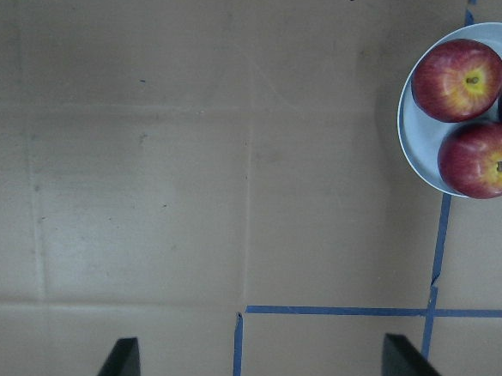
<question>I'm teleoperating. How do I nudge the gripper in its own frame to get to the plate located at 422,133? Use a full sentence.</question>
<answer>Measured from the fingertips in gripper coordinates, the plate located at 422,133 lies 7.9 in to the right, 4.2 in up and 11.3 in forward.</answer>
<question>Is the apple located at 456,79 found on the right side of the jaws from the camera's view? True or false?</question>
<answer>true</answer>
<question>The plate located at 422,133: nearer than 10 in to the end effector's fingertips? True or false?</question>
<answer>false</answer>
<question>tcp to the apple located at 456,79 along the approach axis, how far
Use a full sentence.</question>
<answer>To be level with the apple located at 456,79, the gripper must still advance 8.7 in.</answer>
